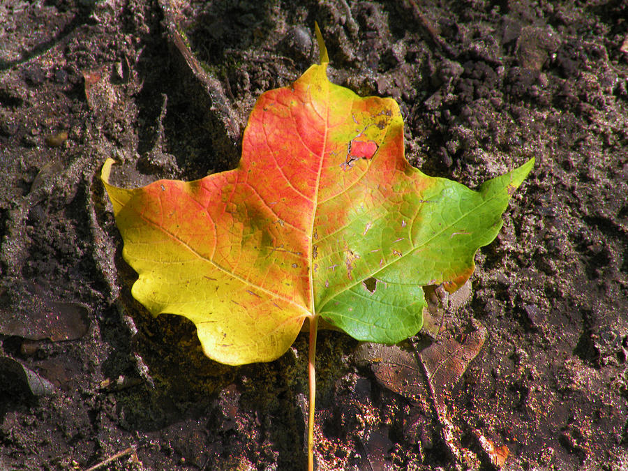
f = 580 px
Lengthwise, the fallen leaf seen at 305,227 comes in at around 0.100 m.
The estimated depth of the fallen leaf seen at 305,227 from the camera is 0.141 m.
